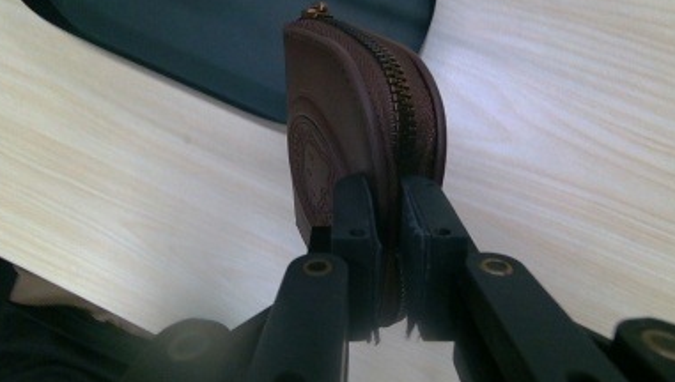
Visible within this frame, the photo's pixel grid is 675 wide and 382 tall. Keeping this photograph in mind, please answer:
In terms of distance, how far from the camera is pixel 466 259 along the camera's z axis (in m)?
0.074

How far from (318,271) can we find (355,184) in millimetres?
37

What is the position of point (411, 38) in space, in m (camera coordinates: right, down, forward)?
(0.048, -0.098, 0.242)

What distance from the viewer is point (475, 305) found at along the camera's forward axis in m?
0.066

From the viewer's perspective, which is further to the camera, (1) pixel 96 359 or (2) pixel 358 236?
(1) pixel 96 359

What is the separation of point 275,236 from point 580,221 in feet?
0.670

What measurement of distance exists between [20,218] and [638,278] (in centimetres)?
45.1

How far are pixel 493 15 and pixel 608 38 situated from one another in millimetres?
70

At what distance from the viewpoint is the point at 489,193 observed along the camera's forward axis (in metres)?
0.250

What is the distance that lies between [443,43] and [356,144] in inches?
6.61

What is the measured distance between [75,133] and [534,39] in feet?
1.075

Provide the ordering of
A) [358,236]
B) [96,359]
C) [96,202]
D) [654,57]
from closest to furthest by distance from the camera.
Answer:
[358,236]
[654,57]
[96,202]
[96,359]

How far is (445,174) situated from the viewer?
9.97 inches

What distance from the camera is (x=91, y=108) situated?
0.286 meters

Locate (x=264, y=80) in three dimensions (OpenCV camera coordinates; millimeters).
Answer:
(-49, -75, 261)

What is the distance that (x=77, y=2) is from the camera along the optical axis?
277 mm

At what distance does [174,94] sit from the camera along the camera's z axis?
274 mm

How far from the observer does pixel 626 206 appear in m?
0.238

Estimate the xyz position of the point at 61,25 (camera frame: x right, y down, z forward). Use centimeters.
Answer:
(-20.0, -12.0, 28.0)

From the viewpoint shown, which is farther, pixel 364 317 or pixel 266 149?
pixel 266 149

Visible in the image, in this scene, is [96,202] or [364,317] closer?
[364,317]

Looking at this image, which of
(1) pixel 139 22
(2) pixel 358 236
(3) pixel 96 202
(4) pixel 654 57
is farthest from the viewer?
(3) pixel 96 202

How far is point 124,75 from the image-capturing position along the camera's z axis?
278 mm
